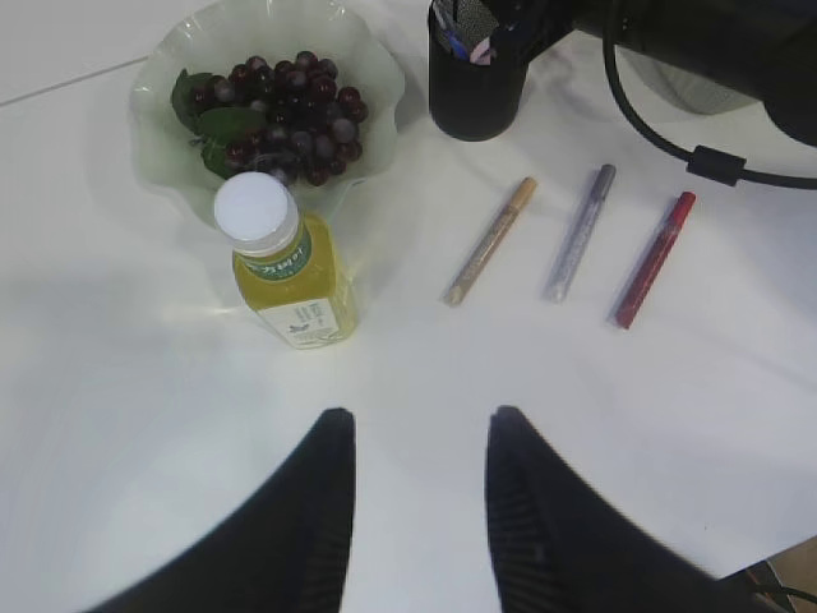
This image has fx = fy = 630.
Operator: With respect to the gripper, is the pen holder at column 472, row 98 located on the left or on the right? Tell me briefly.
Robot: Right, no doubt.
Operator: Would you need to slide right to line up with the bottle at column 290, row 280? True or false?
Robot: False
Operator: To grab the silver glitter glue pen at column 577, row 242, do I steer left or right? Tell me briefly.
Robot: I'd say right.
Operator: How far above or below the gripper's pointing line does the pen holder at column 472, row 98 sit in the in-hand camera, in centimeters? Tell me briefly.
Robot: Estimate: 3 cm up.
Operator: How far should I advance the hand so its fingertips are level with the pen holder at column 472, row 98, in centimeters? Tell me briefly.
Robot: 41 cm forward.
Operator: With 40 cm more along my pointing direction, would I still be short of the bottle at column 290, row 280? True or false?
Robot: False
